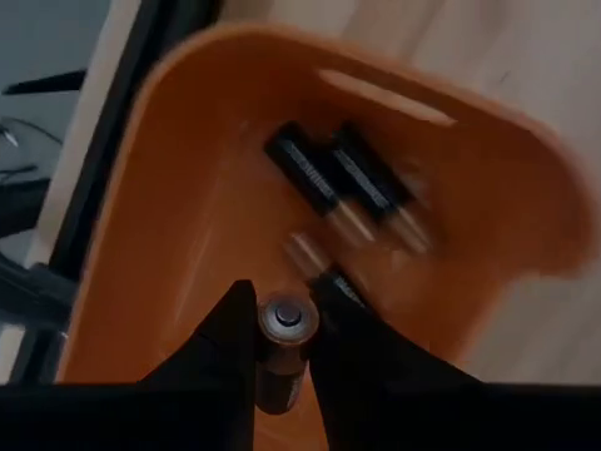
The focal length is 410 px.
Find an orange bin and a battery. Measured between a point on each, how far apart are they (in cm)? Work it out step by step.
Orange bin: pixel (204, 208), depth ≈ 15.3 cm
Battery: pixel (287, 311), depth ≈ 8.9 cm
Difference in the image plane ≈ 3.5 cm
Depth difference = 15.3 − 8.9 = 6.4 cm
Distance = √(difference in the image plane² + depth difference²) = √(3.5² + 6.4²) = 7.3 cm
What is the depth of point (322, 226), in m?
0.147
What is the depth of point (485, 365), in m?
0.146
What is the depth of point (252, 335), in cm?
7.4
